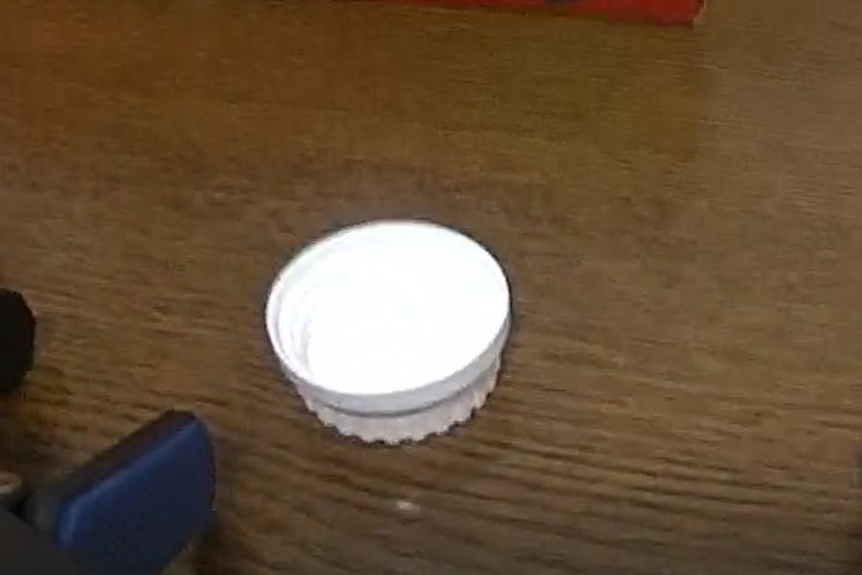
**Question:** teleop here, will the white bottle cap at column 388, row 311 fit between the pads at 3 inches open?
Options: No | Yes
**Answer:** Yes

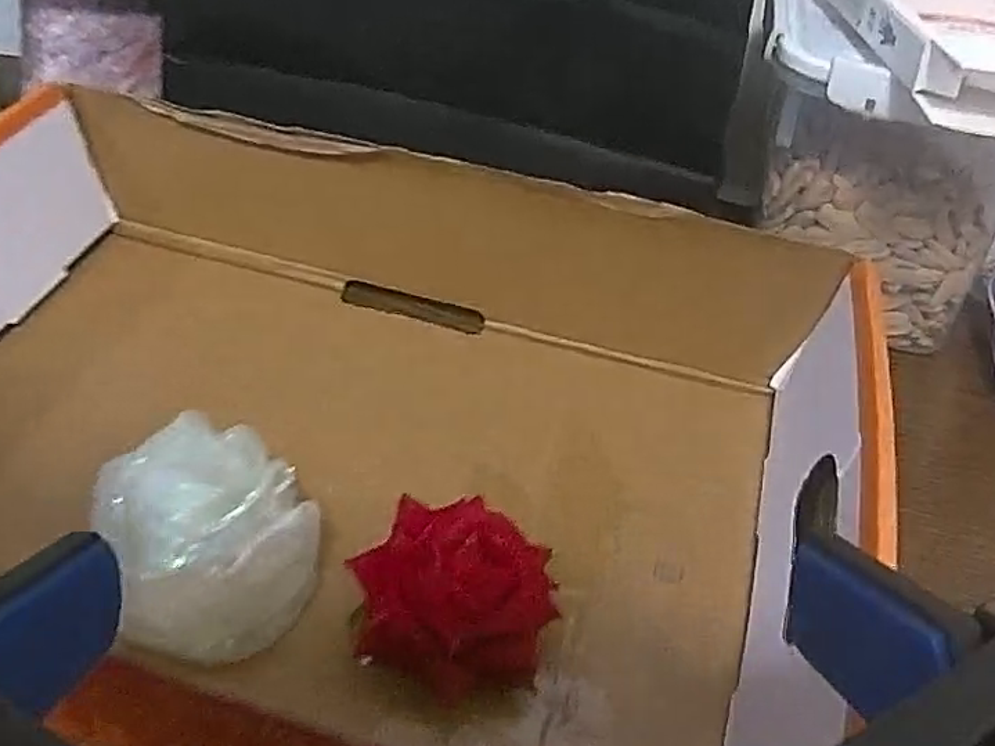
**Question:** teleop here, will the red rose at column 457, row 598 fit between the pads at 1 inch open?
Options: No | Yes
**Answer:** No

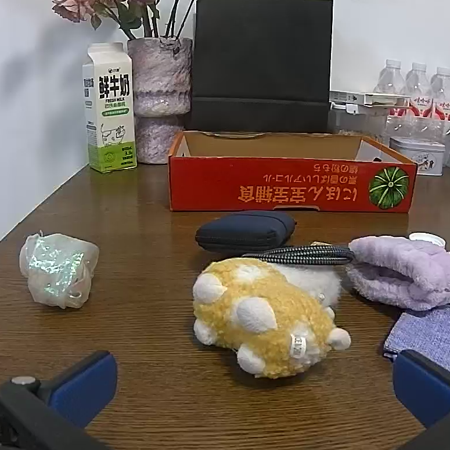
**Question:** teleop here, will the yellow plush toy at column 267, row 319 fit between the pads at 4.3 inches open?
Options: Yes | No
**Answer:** Yes

